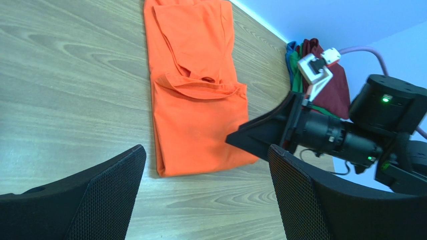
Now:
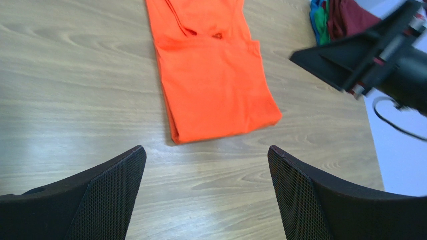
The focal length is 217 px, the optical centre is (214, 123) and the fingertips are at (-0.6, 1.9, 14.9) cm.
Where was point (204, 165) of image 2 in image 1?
[181, 185]
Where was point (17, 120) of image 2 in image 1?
out of view
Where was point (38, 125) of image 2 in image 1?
[18, 128]
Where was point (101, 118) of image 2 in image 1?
[84, 127]
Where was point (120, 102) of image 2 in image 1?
[105, 114]
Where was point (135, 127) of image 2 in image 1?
[117, 140]
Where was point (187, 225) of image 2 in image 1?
out of view
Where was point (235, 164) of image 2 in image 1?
[210, 186]
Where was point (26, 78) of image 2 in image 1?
[13, 79]
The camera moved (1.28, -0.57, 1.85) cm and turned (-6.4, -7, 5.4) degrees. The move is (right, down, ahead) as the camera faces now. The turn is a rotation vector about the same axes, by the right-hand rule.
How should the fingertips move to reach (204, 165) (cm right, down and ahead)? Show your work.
Match in image 1: (181, 185)
Lens distortion: small
Corrected for the turn = (181, 185) rotated by (6.4, 7, -5.4) degrees = (213, 161)
Disparity in x = 213 - 204 = 9 px, too small to triangulate
Estimated depth ≈ 35.1 cm
Right of the camera = (x - centre x) * depth / focal length = (204 - 214) * 35.1 / 217 = -1.6 cm
Down from the camera = (y - centre y) * depth / focal length = (165 - 123) * 35.1 / 217 = 6.8 cm
Offset = (right, down, depth) - fingertips = (-1.6, 6.8, 35.1) - (-0.6, 1.9, 14.9) = (-1.0, 4.9, 20.2) cm
Between the fingers? no
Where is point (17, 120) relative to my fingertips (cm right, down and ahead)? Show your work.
Match in image 1: out of view, so can't triangulate
Estimated depth ≈ 23.6 cm
Right of the camera ≈ -21.7 cm
Down from the camera ≈ -0.3 cm
Offset = (right, down, depth) - fingertips = (-21.7, -0.3, 23.6) - (-0.6, 1.9, 14.9) = (-21.1, -2.2, 8.7) cm
Between the fingers? no
